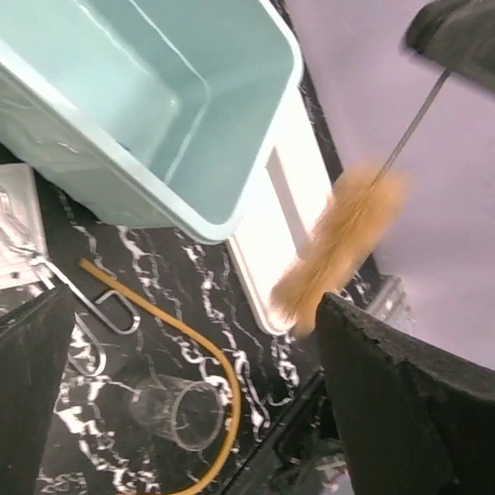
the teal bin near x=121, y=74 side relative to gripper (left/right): left
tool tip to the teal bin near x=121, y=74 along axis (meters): 0.331
